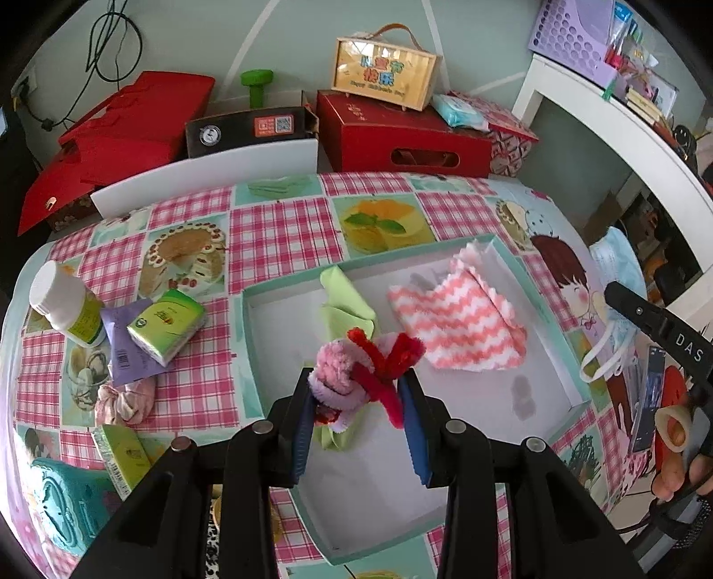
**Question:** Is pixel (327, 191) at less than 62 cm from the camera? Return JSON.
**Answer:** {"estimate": true}

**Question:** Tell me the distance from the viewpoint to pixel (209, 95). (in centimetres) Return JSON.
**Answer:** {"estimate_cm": 37.4}

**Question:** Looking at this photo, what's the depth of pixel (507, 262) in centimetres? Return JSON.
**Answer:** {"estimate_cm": 28.6}

